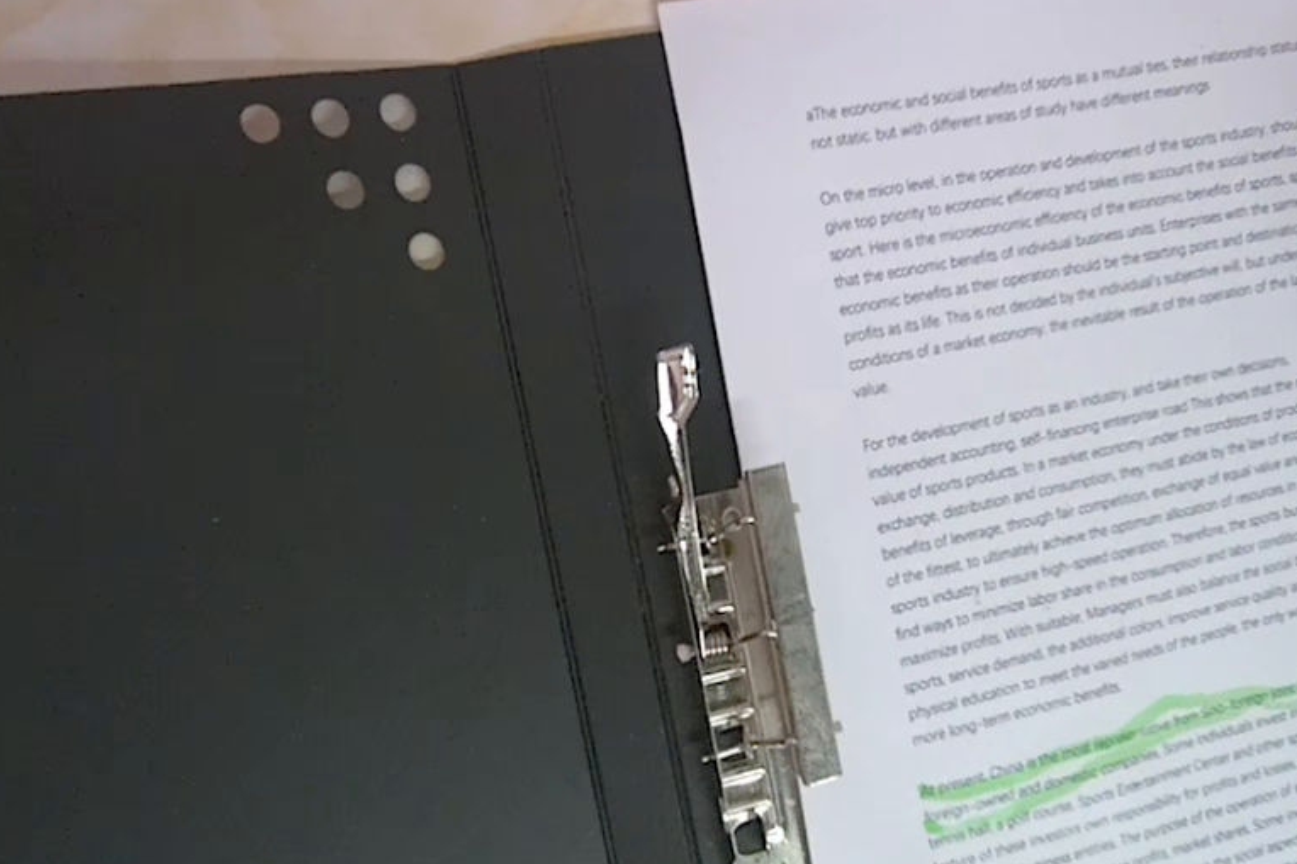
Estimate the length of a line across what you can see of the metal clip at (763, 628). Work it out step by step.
True span ~ 3.1 cm
Opposite edges: (683, 644), (811, 619)
Span in the image = sqrt((811 - 683)**2 + (644 - 619)**2) = 130 px
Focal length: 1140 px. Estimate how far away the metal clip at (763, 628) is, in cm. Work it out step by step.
Depth = focal length * true span / span in the image = 1140 * 3.1 / 130 = 27.2 cm
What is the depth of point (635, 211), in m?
0.272
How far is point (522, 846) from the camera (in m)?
0.271
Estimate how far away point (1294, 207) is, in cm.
30.9
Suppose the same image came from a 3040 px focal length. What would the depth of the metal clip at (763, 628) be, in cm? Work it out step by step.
Depth = focal length * true span / span in the image = 3040 * 3.1 / 130 = 72.5 cm
